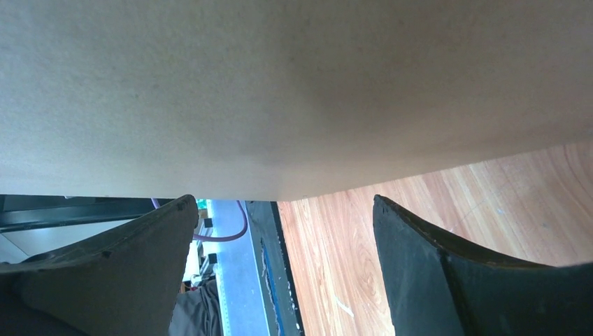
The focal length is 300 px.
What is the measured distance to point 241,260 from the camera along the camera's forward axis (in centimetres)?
63.2

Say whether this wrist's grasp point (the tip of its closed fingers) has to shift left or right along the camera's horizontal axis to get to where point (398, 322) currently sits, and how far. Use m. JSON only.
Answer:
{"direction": "right", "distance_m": 0.044}

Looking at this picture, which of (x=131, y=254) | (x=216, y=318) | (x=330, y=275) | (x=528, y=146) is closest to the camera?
(x=131, y=254)

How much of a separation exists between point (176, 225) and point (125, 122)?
49mm

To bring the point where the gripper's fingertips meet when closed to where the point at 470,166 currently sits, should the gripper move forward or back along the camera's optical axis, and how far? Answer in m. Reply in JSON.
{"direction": "forward", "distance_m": 0.019}

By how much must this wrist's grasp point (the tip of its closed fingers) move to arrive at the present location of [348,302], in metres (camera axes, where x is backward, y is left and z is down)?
(-0.134, -0.058, 0.111)

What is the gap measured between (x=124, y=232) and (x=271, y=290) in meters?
0.41

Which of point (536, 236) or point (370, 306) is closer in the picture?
point (536, 236)

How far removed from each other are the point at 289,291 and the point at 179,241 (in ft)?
1.06

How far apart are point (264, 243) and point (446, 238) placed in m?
0.43

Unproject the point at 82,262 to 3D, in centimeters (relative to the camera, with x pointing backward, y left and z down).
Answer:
(-6.9, 4.9, 2.3)

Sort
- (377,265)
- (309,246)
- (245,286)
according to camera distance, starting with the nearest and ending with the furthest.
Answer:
(377,265), (309,246), (245,286)

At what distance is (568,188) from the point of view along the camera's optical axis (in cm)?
12.8

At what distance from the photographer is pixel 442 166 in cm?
17.1

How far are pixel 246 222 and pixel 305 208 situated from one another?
208 millimetres

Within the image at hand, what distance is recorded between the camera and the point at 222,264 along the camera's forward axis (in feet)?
2.66

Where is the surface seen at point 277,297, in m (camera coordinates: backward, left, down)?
(-0.454, 0.025, 0.200)

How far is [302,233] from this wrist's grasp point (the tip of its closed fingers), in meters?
0.23

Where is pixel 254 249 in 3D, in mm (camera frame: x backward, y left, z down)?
(-535, 69, 148)

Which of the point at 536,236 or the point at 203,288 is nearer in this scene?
the point at 536,236

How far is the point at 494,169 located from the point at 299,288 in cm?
29.2

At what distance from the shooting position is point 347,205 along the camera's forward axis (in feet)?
0.92

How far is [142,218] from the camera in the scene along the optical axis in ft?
0.36

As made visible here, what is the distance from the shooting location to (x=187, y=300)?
46.26 inches

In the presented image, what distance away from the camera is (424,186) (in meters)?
0.20

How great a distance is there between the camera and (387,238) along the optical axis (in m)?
0.12

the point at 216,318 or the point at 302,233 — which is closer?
the point at 302,233
